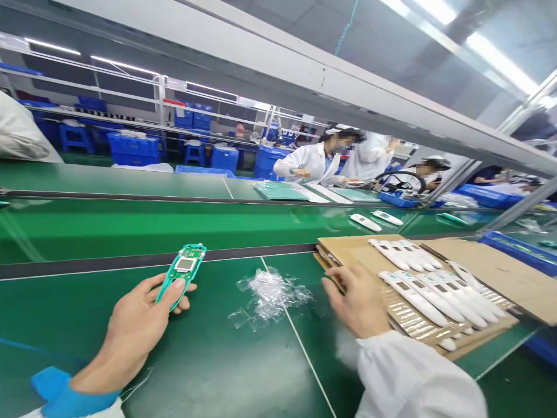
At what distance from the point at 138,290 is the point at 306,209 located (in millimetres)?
1434

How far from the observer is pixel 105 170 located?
4.598 ft

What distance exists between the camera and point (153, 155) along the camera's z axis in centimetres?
243.6

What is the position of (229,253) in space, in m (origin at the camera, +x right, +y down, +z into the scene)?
(-0.122, 0.143, 0.436)

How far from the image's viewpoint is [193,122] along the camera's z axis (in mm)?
5127

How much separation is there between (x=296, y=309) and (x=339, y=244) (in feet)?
0.83

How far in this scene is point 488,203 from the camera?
2.16 m

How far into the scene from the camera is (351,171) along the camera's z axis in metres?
1.65

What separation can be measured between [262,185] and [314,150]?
58.1 cm

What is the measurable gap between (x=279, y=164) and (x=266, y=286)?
100.8 centimetres

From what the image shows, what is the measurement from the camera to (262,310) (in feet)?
1.06

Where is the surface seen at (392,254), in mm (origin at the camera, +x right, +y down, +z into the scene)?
(310, 163, 508)

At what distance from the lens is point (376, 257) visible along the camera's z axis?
0.48 meters

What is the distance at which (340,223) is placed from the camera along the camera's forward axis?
1970 mm

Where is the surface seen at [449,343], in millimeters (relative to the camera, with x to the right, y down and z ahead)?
(286, 298, 317)

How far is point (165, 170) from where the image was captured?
1.79 meters
